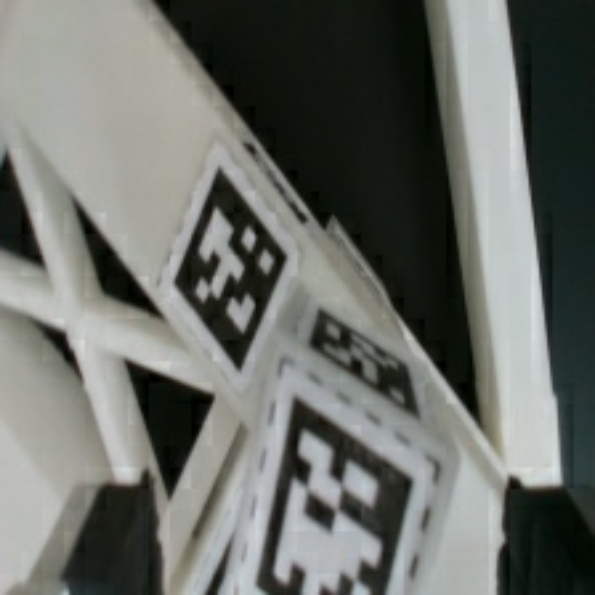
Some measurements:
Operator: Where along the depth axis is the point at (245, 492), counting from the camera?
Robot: The point at (245, 492) appears at a camera distance of 7cm.
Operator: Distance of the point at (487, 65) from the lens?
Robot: The photo places the point at (487, 65) at a depth of 16cm.
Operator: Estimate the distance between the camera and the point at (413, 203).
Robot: The point at (413, 203) has a depth from the camera of 19cm.
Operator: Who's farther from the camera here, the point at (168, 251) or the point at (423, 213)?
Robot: As for the point at (168, 251) and the point at (423, 213), the farther away is the point at (423, 213).
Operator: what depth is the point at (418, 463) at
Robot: The camera depth at the point at (418, 463) is 7cm.
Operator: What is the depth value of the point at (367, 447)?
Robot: The distance from the camera to the point at (367, 447) is 7cm.
